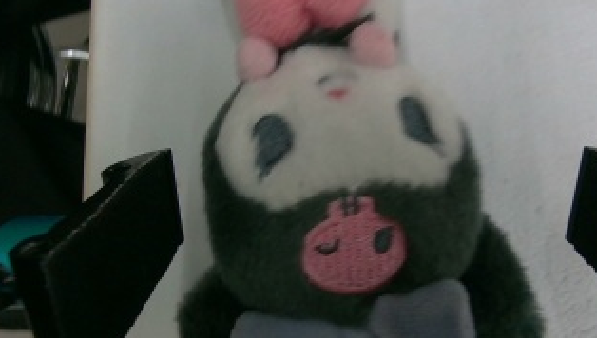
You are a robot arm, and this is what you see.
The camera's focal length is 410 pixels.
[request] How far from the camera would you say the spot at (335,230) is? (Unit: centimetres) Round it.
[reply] Approximately 8 centimetres.
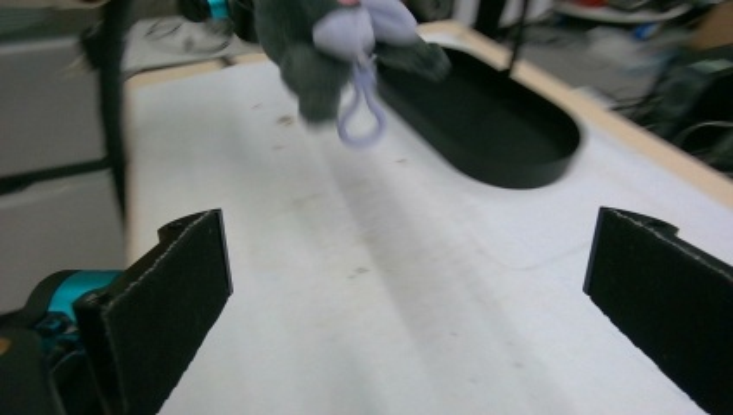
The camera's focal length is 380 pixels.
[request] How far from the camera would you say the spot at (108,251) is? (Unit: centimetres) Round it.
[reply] Approximately 108 centimetres.
